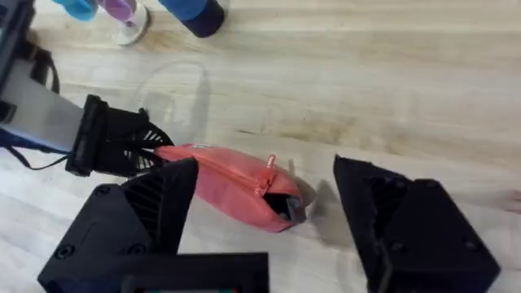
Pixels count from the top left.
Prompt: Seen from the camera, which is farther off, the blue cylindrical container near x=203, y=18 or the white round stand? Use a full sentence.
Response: Of the blue cylindrical container near x=203, y=18 and the white round stand, the one with the larger depth is the white round stand.

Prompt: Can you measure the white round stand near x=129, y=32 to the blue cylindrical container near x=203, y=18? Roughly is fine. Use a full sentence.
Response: From the white round stand near x=129, y=32 to the blue cylindrical container near x=203, y=18 it is 22 centimetres.

